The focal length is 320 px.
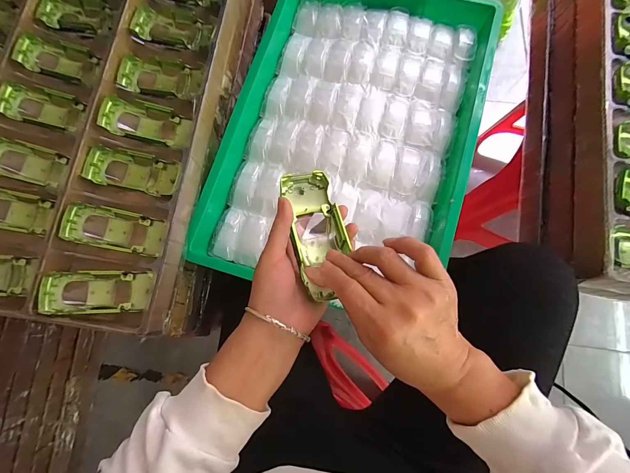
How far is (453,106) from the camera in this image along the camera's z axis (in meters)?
0.54

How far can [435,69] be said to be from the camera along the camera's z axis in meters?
0.54

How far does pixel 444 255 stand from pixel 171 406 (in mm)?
367

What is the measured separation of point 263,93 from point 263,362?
0.45 meters

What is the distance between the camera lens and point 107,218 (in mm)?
441

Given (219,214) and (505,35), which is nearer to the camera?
(219,214)

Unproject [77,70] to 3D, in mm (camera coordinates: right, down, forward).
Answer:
(-378, -265, 502)

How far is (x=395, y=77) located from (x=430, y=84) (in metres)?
0.06

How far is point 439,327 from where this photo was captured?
0.23 metres

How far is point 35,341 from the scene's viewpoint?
0.74 m

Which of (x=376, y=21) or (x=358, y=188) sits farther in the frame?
(x=376, y=21)

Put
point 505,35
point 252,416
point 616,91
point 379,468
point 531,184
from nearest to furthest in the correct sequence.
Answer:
point 252,416 < point 379,468 < point 616,91 < point 531,184 < point 505,35

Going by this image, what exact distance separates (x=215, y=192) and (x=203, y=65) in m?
0.19

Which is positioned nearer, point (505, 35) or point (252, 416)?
point (252, 416)

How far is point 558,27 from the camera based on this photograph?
0.57 m

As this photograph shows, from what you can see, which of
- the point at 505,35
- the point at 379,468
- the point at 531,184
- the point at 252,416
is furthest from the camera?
the point at 505,35

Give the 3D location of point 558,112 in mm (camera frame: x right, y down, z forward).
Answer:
(408, -208, 528)

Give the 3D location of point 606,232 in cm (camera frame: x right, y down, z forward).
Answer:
(37.6, -0.5, 40.7)

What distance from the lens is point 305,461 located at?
15.49 inches

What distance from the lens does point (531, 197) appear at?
54.3cm

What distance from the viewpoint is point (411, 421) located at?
39.0 cm

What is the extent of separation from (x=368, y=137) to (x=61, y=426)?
103.3 cm

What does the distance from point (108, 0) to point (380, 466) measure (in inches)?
31.15
